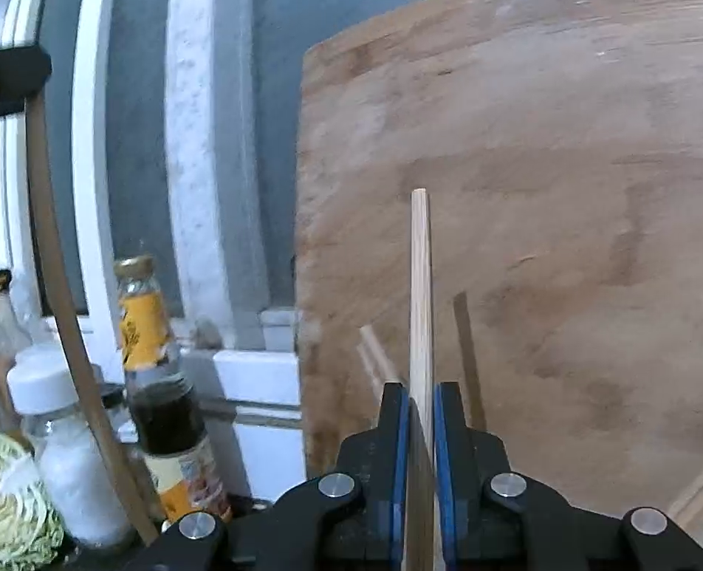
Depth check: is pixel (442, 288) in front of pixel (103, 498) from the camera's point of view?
Yes.
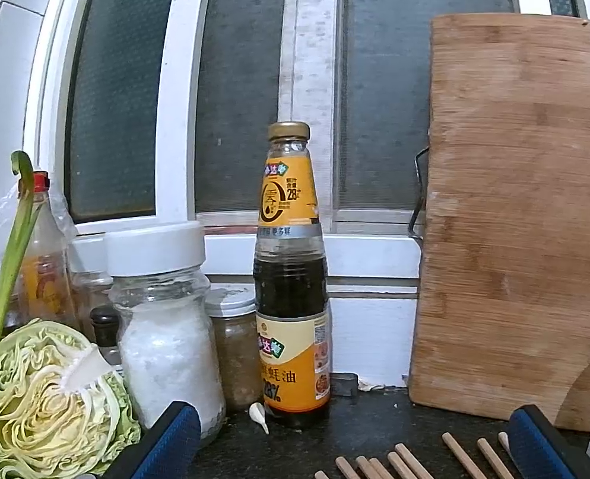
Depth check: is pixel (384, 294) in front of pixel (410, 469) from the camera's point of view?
No.
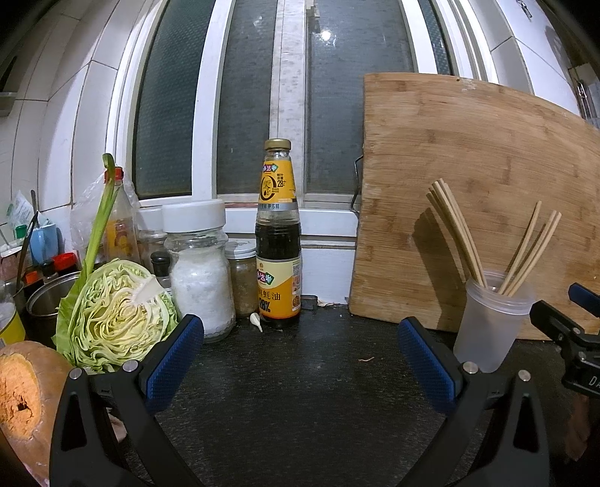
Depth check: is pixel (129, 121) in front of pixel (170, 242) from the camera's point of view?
No.
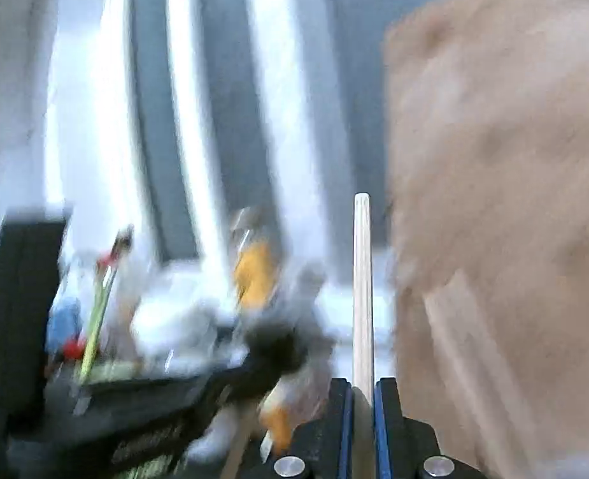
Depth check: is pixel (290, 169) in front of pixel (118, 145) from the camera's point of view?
Yes.
